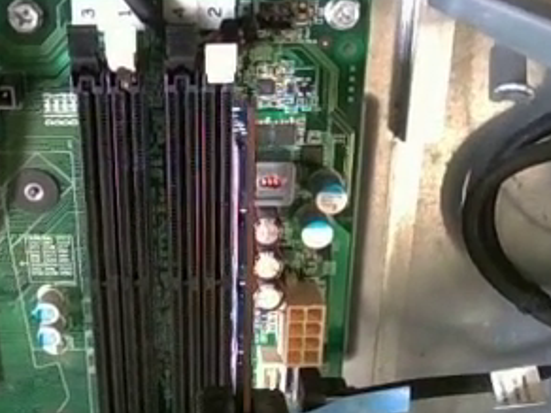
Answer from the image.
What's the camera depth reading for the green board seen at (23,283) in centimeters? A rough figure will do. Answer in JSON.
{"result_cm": 19}
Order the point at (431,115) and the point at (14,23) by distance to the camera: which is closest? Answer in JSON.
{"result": "point at (14,23)"}
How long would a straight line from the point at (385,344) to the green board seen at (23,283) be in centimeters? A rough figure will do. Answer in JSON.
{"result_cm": 11}
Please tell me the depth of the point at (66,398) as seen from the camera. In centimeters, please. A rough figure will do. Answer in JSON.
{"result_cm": 21}
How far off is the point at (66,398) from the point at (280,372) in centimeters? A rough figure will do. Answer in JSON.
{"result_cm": 6}
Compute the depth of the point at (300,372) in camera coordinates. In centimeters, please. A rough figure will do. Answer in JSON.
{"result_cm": 20}
